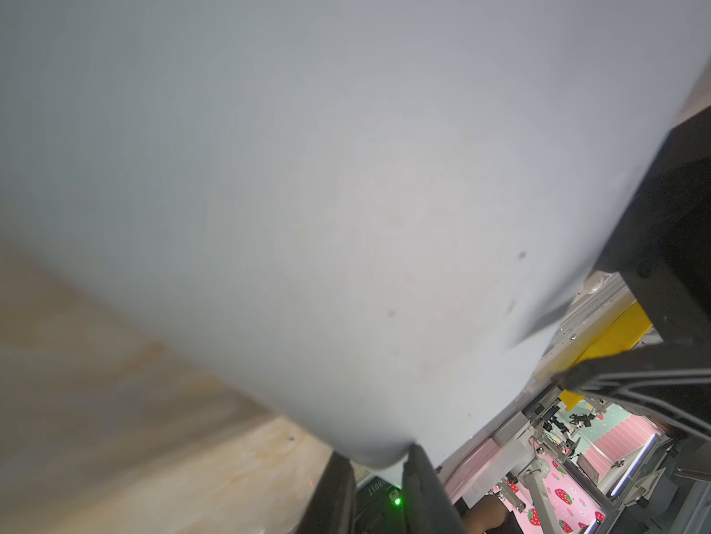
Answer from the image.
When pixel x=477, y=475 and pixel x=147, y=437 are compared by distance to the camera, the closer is pixel x=147, y=437.
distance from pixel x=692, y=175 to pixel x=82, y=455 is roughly 179 millimetres
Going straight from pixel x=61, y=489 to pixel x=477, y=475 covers 560 millimetres.
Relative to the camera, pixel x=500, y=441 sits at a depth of 501 millimetres.
